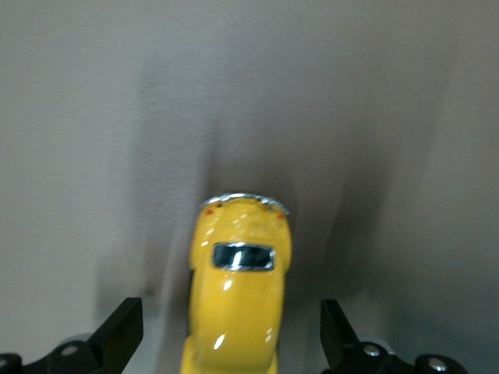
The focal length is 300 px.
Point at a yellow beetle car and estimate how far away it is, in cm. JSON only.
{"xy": [239, 260], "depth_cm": 11.9}
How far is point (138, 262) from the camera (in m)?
0.141
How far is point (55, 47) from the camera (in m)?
0.126
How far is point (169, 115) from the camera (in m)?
0.132
